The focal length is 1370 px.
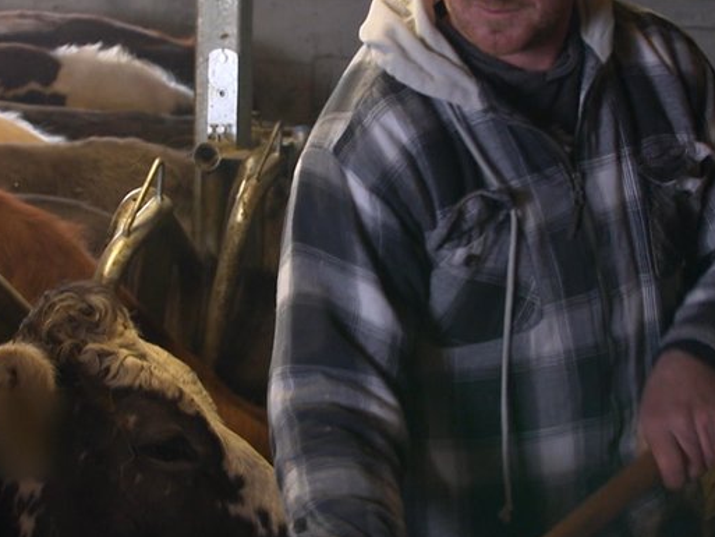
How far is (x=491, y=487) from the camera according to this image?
1.47m

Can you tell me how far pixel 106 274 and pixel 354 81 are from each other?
1.00 m

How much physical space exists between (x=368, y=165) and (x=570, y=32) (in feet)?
1.00

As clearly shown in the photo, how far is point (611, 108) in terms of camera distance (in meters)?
1.51

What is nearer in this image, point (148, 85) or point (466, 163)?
point (466, 163)

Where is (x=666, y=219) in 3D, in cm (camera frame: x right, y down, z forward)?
(35, -6, 155)

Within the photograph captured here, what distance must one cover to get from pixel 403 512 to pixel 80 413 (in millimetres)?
761

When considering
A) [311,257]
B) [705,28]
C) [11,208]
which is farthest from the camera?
[705,28]

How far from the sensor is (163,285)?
3097mm

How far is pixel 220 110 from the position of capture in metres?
3.24

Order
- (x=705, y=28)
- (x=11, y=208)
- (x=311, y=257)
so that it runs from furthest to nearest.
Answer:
(x=705, y=28)
(x=11, y=208)
(x=311, y=257)

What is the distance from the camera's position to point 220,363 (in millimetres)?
3106

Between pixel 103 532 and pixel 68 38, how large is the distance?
5995mm

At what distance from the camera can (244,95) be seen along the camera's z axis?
324 cm

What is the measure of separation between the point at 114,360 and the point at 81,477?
0.17 m

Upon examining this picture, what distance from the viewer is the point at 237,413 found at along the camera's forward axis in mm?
2562

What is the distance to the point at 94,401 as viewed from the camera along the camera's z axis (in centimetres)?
196

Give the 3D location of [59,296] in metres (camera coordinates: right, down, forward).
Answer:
(-0.45, 0.04, 2.05)

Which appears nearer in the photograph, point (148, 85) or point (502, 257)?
point (502, 257)

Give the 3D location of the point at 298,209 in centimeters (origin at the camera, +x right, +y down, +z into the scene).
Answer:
(-6, -6, 142)

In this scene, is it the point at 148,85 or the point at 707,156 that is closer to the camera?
the point at 707,156

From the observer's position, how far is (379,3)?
1540 millimetres

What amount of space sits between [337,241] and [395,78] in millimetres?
198
